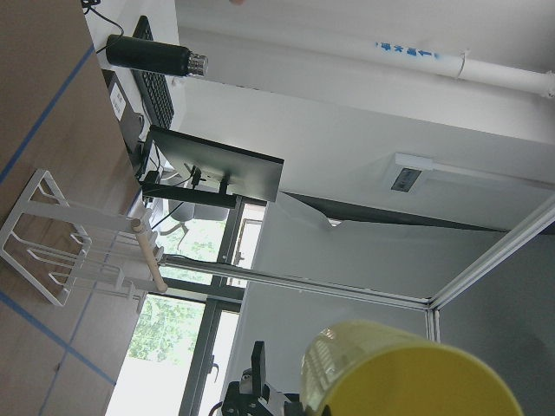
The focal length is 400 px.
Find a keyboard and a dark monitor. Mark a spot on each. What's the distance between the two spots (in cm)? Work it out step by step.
Keyboard: at (151, 82), depth ≈ 119.0 cm
Dark monitor: at (249, 173), depth ≈ 105.8 cm
Gap across the image ≈ 41.0 cm
Depth gap = 119.0 - 105.8 = 13.2 cm
Straight-line distance = √(gap across the image² + depth gap²) = √(41.0² + 13.2²) = 43.1 cm
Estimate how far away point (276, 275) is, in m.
1.32
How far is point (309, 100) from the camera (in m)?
2.28
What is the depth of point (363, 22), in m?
2.56
